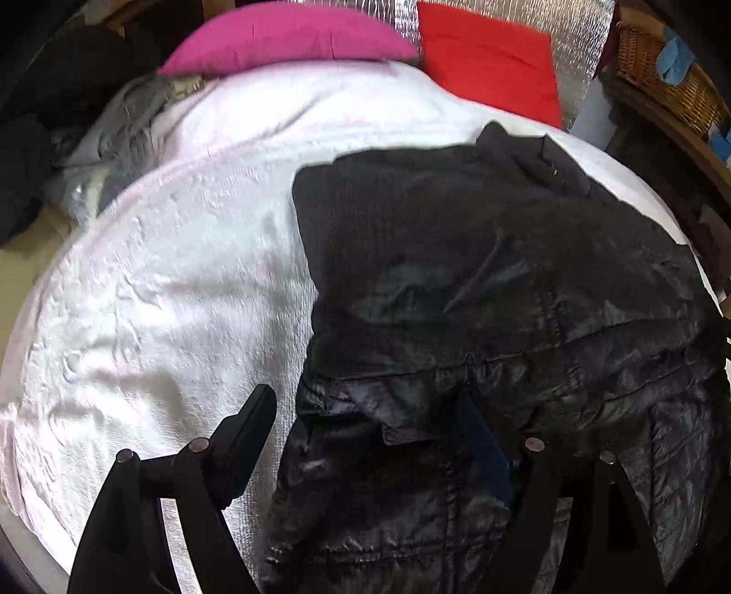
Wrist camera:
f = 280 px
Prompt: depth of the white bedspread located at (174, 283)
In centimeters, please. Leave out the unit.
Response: 19.3

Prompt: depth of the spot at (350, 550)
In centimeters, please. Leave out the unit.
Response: 9.3

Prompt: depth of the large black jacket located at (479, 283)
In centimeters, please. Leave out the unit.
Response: 13.2

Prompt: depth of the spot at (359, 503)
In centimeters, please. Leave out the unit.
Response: 10.6

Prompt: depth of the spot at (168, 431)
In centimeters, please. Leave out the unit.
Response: 13.6

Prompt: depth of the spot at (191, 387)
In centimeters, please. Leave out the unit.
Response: 15.1

